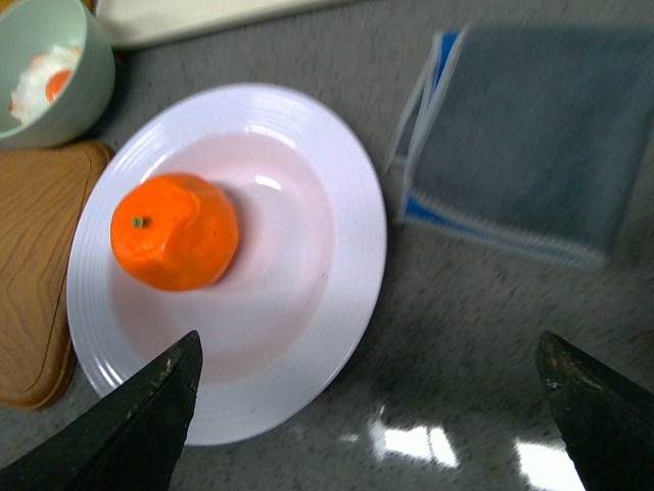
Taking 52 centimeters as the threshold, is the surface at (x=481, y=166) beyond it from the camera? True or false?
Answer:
False
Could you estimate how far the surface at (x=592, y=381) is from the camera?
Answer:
8.1 centimeters
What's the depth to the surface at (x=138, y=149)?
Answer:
28.2 centimeters
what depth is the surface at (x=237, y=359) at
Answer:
23.3 centimeters
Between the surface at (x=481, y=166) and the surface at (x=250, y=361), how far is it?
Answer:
16.6 centimeters
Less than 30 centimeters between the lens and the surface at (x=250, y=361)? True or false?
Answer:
True
